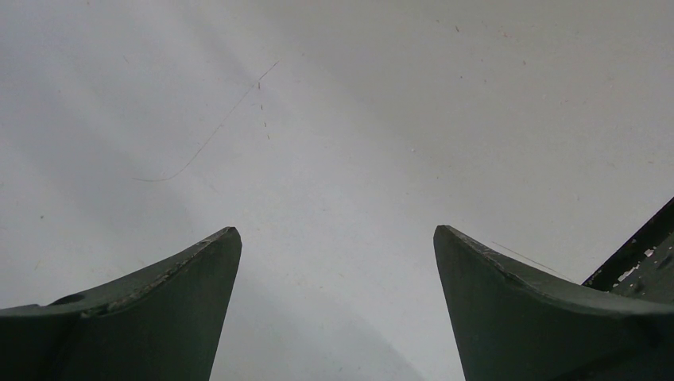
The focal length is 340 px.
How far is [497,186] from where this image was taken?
0.28 m

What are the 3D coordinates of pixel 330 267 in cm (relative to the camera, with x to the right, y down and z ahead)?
(-0.8, 6.4, 28.6)

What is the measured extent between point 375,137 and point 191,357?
223 millimetres

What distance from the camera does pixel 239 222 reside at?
11.57 inches

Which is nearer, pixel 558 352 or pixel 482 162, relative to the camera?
pixel 558 352

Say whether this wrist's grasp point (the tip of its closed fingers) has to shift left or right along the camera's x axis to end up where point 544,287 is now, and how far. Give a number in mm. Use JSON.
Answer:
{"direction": "right", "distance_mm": 50}

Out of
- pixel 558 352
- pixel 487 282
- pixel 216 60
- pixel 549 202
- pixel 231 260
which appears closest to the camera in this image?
pixel 558 352

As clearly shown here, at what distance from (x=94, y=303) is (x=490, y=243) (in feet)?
0.89

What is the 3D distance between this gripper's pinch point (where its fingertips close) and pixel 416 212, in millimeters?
149

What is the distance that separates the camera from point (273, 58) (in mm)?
299

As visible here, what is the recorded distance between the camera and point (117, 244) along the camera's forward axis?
11.86 inches

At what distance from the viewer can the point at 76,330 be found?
0.06 meters

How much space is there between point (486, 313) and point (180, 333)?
0.09 metres

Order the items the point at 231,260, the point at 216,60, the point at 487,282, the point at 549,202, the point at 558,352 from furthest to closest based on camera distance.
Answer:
the point at 216,60 → the point at 549,202 → the point at 231,260 → the point at 487,282 → the point at 558,352

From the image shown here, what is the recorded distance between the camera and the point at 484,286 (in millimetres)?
98

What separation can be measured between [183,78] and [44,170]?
0.504ft

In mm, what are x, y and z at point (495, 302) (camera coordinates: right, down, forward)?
(42, 30, 91)

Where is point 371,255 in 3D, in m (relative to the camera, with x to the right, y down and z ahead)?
(0.027, 0.053, 0.284)

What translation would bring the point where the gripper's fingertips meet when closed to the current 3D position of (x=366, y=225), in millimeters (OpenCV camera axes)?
(24, 9, 137)

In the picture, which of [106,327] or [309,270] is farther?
[309,270]

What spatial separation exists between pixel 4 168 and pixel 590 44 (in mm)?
528

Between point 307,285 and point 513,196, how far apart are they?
0.605ft

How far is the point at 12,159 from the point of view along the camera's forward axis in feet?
1.03

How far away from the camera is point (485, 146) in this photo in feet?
0.93

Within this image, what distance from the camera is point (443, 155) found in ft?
0.93

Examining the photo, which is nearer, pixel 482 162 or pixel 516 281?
pixel 516 281

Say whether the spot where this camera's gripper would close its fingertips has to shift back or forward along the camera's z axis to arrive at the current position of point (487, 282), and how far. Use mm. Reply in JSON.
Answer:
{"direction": "back", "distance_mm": 53}
